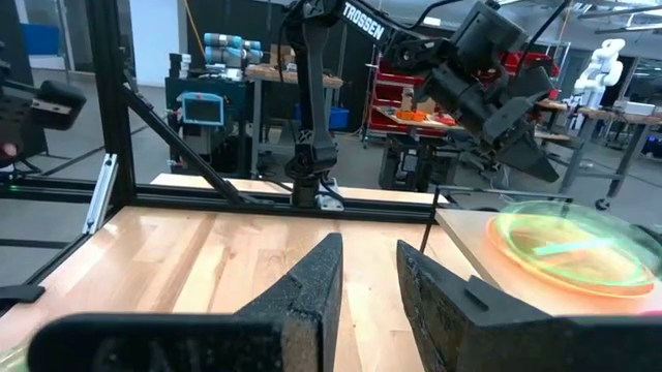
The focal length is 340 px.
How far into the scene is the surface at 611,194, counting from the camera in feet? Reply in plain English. About 10.9 ft.
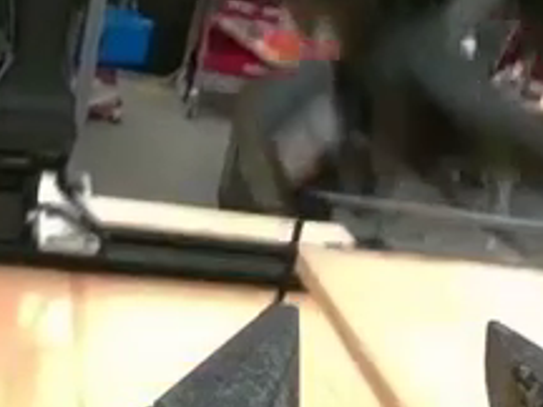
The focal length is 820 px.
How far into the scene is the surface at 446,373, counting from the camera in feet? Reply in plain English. About 1.2 ft.
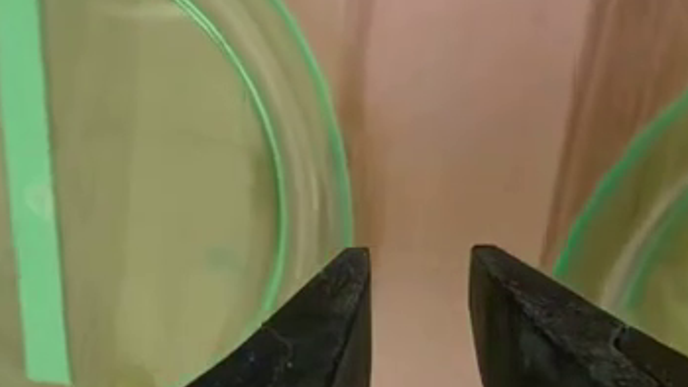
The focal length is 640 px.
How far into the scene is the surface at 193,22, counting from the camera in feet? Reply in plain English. About 0.5 ft.
